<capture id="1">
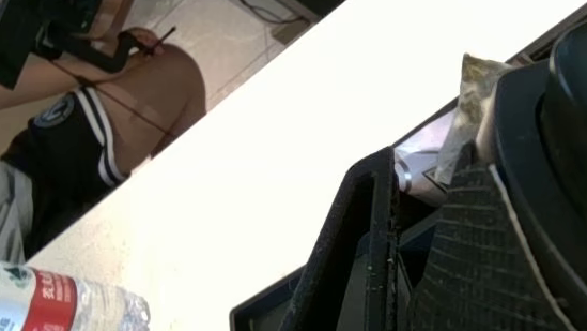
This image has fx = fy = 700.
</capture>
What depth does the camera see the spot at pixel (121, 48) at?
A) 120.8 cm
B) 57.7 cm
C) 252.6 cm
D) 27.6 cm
A)

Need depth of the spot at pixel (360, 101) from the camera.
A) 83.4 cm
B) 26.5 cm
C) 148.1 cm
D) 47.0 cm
D)

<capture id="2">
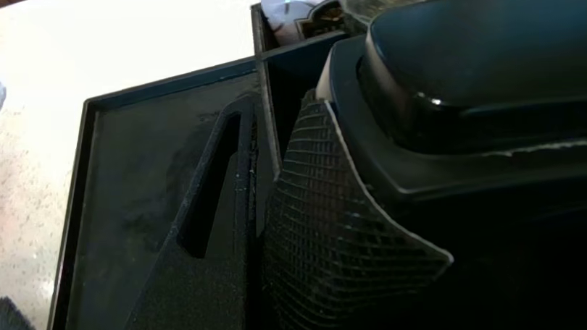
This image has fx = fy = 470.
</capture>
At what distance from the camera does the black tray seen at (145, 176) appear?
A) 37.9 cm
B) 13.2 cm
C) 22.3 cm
A)

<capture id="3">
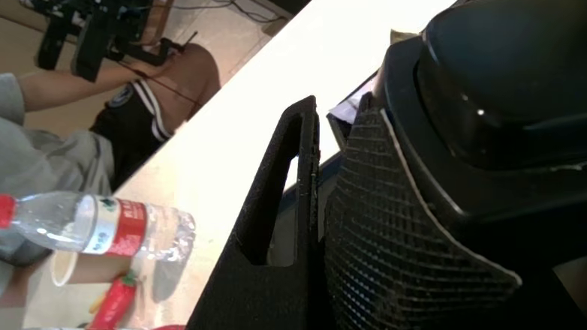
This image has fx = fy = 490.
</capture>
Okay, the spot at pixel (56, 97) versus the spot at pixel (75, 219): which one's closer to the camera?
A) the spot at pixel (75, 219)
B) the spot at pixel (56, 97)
A)

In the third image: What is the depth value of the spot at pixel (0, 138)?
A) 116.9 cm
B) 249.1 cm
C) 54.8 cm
A)

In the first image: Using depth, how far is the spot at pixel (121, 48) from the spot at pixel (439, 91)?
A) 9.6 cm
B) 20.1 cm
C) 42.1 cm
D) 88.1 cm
D)

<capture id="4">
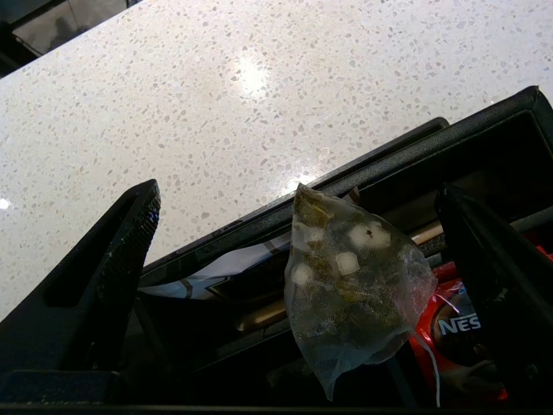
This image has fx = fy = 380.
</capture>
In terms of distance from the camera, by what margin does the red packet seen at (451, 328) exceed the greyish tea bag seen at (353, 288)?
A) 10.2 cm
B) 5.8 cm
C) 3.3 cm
B)

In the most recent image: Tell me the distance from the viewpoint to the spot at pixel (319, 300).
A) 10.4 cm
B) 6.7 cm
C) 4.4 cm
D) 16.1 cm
A)

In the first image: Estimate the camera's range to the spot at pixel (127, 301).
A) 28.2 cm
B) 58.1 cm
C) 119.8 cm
B)

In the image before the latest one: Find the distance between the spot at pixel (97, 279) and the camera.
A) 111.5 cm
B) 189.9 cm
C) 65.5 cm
C)

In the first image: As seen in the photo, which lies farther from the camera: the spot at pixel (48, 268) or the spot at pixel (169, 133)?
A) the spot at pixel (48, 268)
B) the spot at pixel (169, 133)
B)

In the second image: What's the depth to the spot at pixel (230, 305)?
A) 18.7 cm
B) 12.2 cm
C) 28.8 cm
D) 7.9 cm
D)

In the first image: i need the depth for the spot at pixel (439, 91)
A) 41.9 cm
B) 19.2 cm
A)

